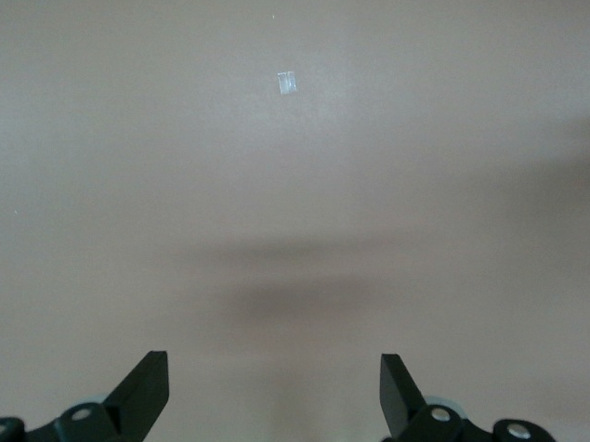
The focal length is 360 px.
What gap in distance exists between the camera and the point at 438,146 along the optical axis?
557mm

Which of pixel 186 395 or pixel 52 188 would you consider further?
pixel 186 395

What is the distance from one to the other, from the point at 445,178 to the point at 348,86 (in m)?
0.208

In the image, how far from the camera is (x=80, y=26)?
535 millimetres

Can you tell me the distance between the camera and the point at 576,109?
543mm

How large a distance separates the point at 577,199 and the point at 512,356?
284mm

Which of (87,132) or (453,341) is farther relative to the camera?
(453,341)

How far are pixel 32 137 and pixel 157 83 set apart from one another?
0.719 feet

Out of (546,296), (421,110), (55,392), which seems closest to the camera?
(421,110)

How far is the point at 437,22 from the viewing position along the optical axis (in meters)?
0.526

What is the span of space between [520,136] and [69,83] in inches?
27.53

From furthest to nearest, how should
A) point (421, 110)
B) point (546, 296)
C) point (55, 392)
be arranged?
point (55, 392), point (546, 296), point (421, 110)

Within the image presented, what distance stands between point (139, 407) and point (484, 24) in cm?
63.0

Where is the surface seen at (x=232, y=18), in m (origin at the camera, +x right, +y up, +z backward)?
(-0.092, 0.299, -0.530)

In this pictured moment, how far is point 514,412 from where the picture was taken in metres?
0.633

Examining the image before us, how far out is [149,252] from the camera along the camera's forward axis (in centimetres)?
59.4

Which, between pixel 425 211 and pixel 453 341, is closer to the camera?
pixel 425 211

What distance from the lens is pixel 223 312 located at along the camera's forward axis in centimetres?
61.0

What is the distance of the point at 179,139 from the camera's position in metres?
0.562

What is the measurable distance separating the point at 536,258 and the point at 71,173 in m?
0.768

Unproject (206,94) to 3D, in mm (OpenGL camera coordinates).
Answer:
(-134, 193, -550)

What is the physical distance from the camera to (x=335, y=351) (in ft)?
2.030

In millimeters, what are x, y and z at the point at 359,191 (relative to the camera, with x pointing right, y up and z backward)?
(102, 46, -571)
